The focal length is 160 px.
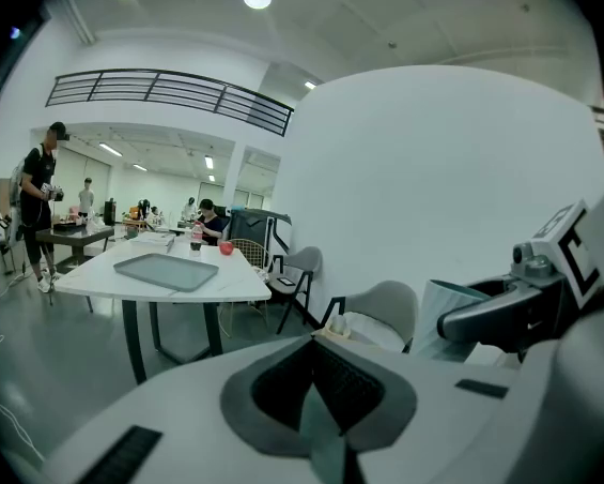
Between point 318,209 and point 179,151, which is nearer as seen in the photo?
point 318,209

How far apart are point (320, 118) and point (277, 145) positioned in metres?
1.274

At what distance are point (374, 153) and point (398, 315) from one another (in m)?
1.253

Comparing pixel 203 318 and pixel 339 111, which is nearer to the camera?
pixel 203 318

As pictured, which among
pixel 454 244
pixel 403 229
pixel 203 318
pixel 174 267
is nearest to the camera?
pixel 174 267

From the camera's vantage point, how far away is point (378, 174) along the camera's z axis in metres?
1.157

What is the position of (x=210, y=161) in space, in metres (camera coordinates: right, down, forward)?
(-2.423, -2.164, 3.786)

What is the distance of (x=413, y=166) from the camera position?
0.912m

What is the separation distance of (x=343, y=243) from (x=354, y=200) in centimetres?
38.7

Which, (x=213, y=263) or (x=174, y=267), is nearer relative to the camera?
(x=174, y=267)

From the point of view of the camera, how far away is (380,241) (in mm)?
1084

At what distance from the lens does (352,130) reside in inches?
58.40

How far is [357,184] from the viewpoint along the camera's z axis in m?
1.340

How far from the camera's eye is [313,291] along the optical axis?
1.640m

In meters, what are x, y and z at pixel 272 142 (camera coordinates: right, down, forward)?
(-0.619, -2.034, 3.057)

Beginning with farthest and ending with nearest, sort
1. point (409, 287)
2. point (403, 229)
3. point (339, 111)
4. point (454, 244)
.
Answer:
point (339, 111)
point (403, 229)
point (409, 287)
point (454, 244)

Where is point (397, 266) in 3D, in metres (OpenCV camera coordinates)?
(0.616, 0.149, 0.941)

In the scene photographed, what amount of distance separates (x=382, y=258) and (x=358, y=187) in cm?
65.3

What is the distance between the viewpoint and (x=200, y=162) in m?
4.099

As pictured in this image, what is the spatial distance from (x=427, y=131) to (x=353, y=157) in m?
0.702

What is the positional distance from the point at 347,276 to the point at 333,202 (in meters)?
0.752

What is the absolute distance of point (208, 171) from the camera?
4.522 metres

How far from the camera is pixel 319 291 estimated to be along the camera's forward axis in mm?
1566
